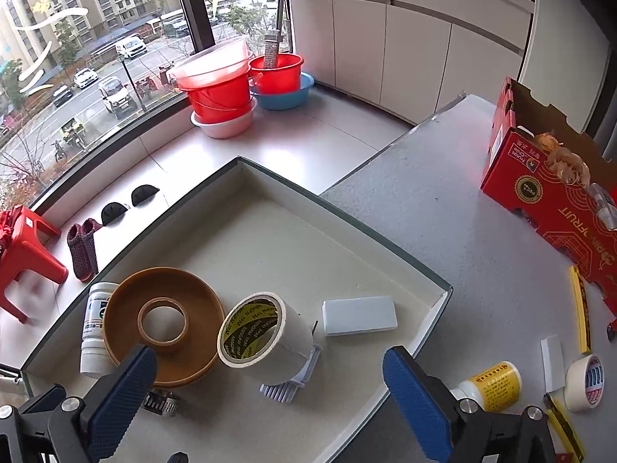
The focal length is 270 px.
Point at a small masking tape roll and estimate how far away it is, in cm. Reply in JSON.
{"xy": [271, 348], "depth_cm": 12.8}
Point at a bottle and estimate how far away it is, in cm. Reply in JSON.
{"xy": [480, 388], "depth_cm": 11.9}
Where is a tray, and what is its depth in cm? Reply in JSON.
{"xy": [247, 230], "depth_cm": 22.9}
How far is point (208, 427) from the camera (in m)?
0.156
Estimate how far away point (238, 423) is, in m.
0.156
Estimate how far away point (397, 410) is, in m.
0.150
